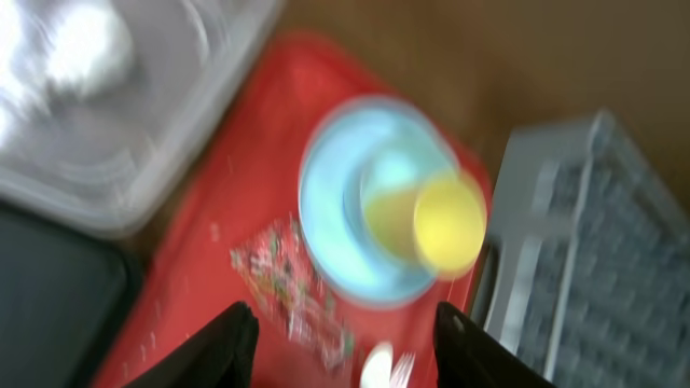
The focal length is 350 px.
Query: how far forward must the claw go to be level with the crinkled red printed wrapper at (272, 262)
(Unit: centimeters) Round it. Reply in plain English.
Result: The along-axis distance from the fingertips to the crinkled red printed wrapper at (272, 262) works out to 16 centimeters.
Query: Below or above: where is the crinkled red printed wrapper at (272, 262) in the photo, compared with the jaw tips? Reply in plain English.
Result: In the photo, the crinkled red printed wrapper at (272, 262) is above the jaw tips.
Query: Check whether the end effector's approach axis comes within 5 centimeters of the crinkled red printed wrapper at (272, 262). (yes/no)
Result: No.
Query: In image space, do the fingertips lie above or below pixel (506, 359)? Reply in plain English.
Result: In the photo, the fingertips are above pixel (506, 359).
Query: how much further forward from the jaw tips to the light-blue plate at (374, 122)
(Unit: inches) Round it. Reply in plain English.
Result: The along-axis distance from the fingertips to the light-blue plate at (374, 122) works out to 10 inches.
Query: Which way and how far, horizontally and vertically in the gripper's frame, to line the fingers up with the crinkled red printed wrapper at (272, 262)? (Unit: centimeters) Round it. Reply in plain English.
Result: In the gripper's own frame, pointing the fingers straight at the crinkled red printed wrapper at (272, 262) calls for a shift of 6 centimeters left and 10 centimeters down.
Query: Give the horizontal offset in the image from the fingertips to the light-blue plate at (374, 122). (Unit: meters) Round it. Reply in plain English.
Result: For the fingers to line up with the light-blue plate at (374, 122), the hand should shift 0.03 meters right.
